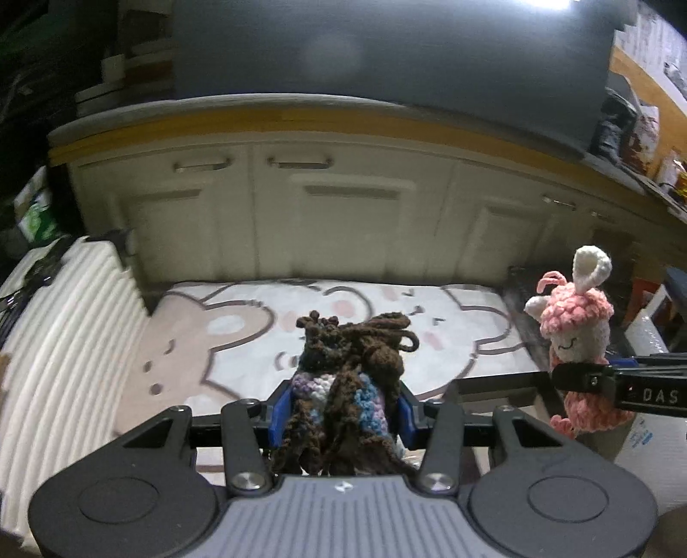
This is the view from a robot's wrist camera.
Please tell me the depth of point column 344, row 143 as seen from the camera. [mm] 467
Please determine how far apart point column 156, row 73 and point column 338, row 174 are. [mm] 458
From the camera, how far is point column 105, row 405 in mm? 388
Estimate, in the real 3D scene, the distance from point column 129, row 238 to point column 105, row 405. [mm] 285
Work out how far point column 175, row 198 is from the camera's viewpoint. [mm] 502
